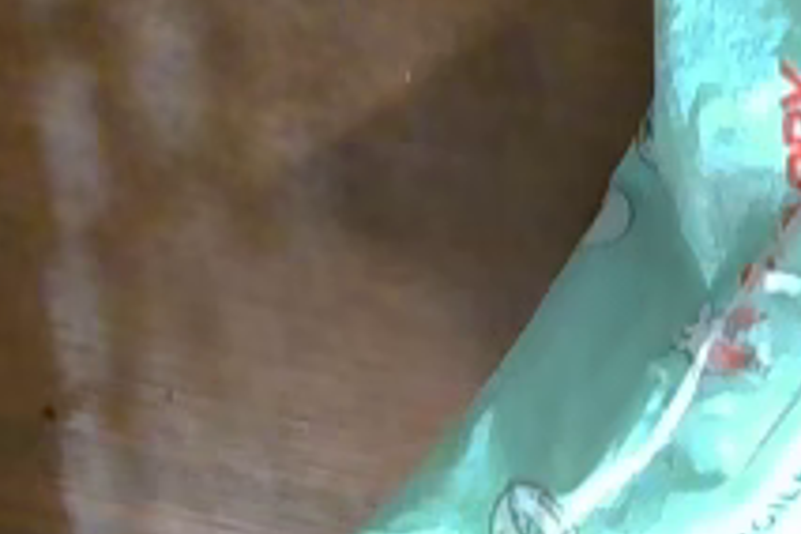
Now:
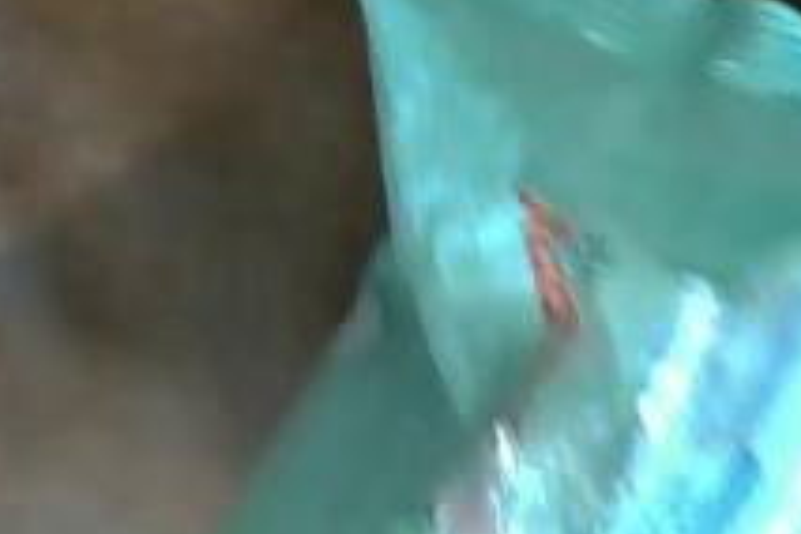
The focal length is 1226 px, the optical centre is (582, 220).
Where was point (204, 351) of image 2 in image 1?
[466, 250]
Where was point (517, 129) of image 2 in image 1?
[780, 16]
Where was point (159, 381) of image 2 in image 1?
[425, 278]
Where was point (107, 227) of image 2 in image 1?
[393, 138]
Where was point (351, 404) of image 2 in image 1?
[608, 277]
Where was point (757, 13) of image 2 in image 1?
out of view
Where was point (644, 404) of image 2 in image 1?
out of view
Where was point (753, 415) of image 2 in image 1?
out of view
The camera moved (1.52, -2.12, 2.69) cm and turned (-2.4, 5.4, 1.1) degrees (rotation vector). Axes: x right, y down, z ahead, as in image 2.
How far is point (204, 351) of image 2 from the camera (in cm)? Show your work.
Match in image 1: (466, 250)
Lens distortion: small
With the camera's turn undone = (466, 250) rotated by (2.4, -5.4, -1.1) degrees = (348, 202)
Disparity in y = 202 − 351 = -149 px
Pixels from centre = 202 − 220 = -18 px
Depth = (focal length × move down − pixels from centre × move ahead) / disparity = (1226 × (-2.12) − (-18) × 2.69) / (-149) = (-2599.12 − (-48.42)) / (-149) = -2550.7 / (-149) = 17.1 cm
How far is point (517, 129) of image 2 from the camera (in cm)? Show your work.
Match in image 1: (780, 16)
Lens distortion: small
With the camera's turn undone = (780, 16) rotated by (2.4, -5.4, -1.1) degrees = (660, -37)
Disparity in y = -37 − 129 = -166 px
Pixels from centre = -37 − 220 = -257 px
Depth = (focal length × move down − pixels from centre × move ahead) / disparity = (1226 × (-2.12) − (-257) × 2.69) / (-166) = (-2599.12 − (-691.33)) / (-166) = -1907.79 / (-166) = 11.5 cm
